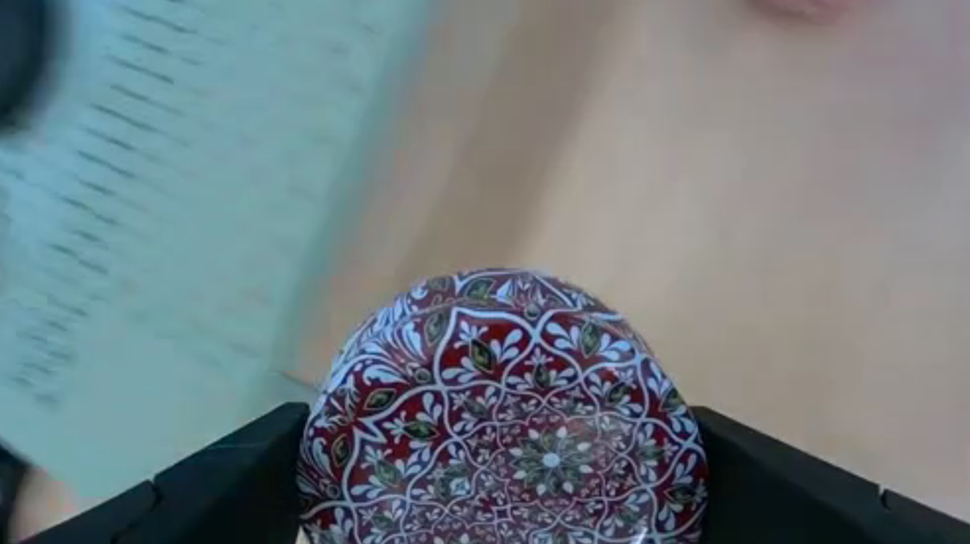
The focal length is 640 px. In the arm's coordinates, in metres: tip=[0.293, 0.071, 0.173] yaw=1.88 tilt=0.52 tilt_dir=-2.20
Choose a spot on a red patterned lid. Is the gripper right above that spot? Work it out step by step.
Red patterned lid: pixel (501, 464)
Where the gripper would land: (490, 433)
Error right in the picture ≈ 0.006 m
Error up in the picture ≈ -0.002 m
Picture right, in the arm's axes = (cos(yaw), sin(yaw)) = (cos(1.88), sin(1.88)) = (-0.304, 0.953)
Picture up, in the arm's axes = (-sin(yaw), cos(yaw)) = (-0.953, -0.304)
Move = error right × picture right + error up × picture up = 0.006 × (-0.304, 0.953) + (-0.002) × (-0.953, -0.304) = (0.000, 0.006) m
New position = tip + move = (0.293, 0.071) + (0.000, 0.006) = (0.293, 0.077) m
Length of the move = √(0.000² + 0.006²) = 0.006 m
Lined up (within 0.02 m)? 0.006 < 0.02, so yes
